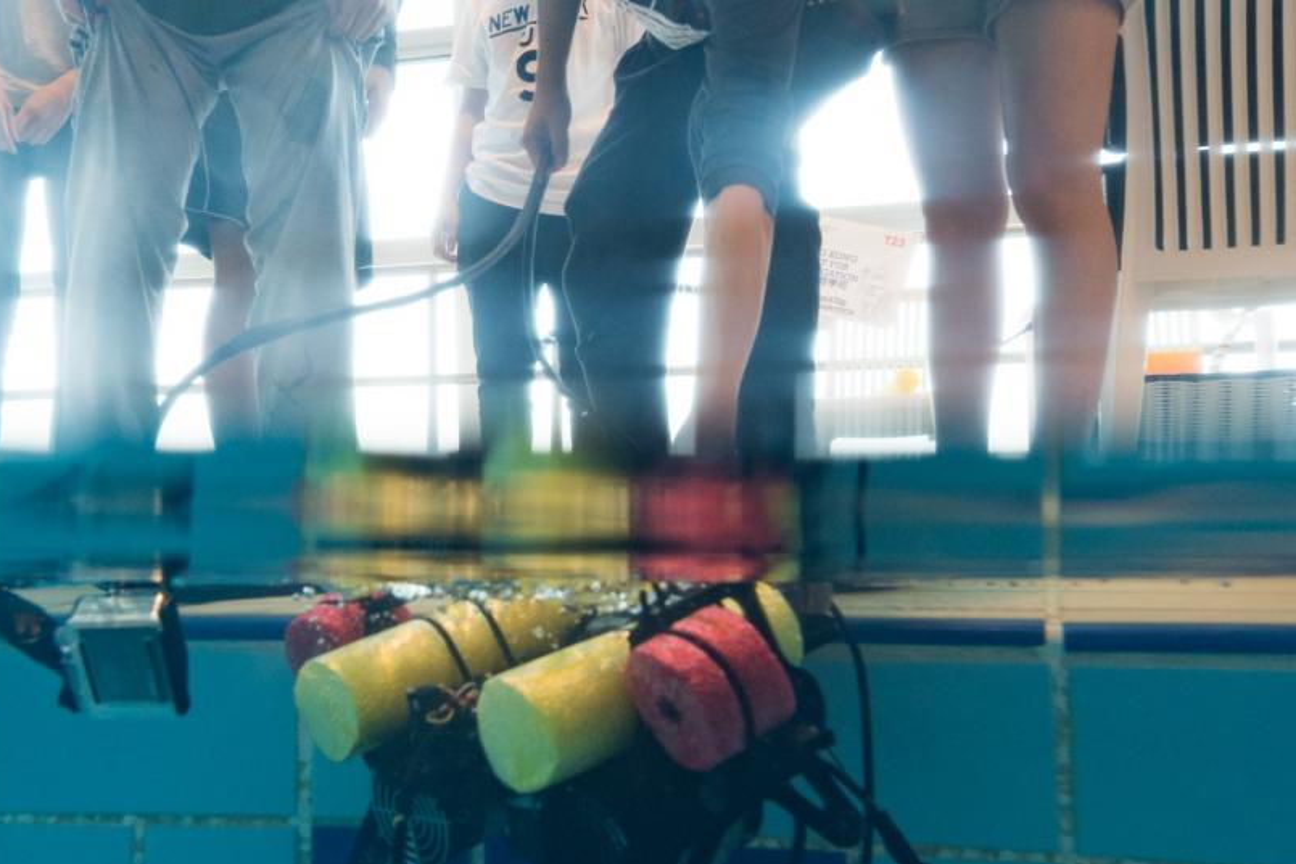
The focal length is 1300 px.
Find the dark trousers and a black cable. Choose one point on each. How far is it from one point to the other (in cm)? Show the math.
Dark trousers: at (648, 261), depth ≈ 201.0 cm
Black cable: at (356, 311), depth ≈ 188.2 cm
Gap across the image ≈ 44.4 cm
Depth gap = 201.0 - 188.2 = 12.8 cm
Straight-line distance = √(gap across the image² + depth gap²) = √(44.4² + 12.8²) = 46.2 cm
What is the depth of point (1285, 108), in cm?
214.5
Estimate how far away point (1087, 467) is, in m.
1.41
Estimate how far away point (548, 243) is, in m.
2.30
